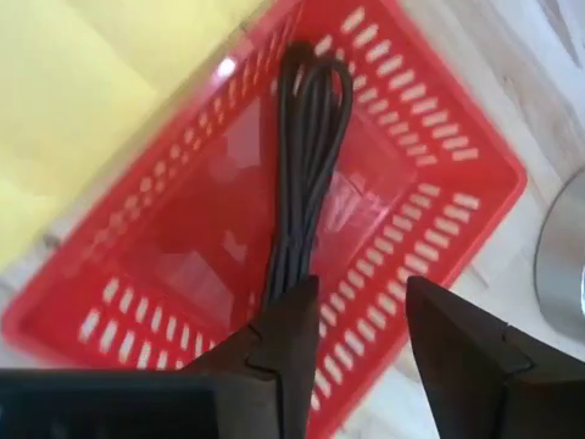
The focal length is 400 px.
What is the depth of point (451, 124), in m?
0.160
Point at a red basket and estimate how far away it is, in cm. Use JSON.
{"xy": [145, 290], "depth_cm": 16.6}
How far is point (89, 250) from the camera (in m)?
0.119
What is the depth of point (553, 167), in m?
0.238
